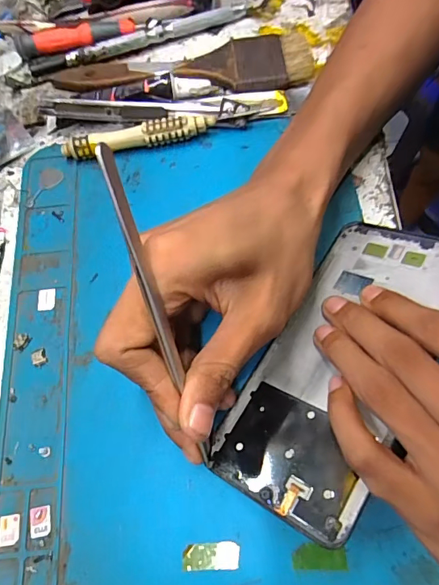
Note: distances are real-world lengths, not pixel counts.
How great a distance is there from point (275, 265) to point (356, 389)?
60 millimetres

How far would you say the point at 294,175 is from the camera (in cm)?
19.5

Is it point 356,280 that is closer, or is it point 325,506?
point 325,506

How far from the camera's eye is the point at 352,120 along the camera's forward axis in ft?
0.68

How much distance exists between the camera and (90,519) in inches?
7.20

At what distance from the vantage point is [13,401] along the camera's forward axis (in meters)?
0.21

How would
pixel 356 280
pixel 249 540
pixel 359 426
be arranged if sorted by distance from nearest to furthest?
1. pixel 359 426
2. pixel 249 540
3. pixel 356 280

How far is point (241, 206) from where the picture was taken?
179 millimetres

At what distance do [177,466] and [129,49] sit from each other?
28.0cm

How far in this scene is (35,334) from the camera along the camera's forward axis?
22.5 cm

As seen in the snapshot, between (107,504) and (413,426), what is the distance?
5.36 inches

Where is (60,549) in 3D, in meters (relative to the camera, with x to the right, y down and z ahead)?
(-0.070, 0.113, 0.178)

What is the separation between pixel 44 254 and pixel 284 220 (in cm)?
14.4

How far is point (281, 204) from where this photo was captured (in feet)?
0.61

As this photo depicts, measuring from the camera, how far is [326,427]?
17.4cm

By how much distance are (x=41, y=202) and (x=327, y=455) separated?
0.22 meters

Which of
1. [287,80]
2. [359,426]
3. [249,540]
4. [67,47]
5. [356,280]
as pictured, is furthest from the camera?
[67,47]

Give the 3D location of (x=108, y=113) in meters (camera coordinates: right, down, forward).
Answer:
(-0.068, -0.110, 0.275)

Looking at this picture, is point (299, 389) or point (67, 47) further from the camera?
point (67, 47)

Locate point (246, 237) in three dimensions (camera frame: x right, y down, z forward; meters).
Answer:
(0.011, -0.022, 0.170)

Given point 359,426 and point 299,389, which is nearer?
point 359,426

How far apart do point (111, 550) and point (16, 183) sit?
0.22m

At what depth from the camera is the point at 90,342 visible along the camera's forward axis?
0.22m
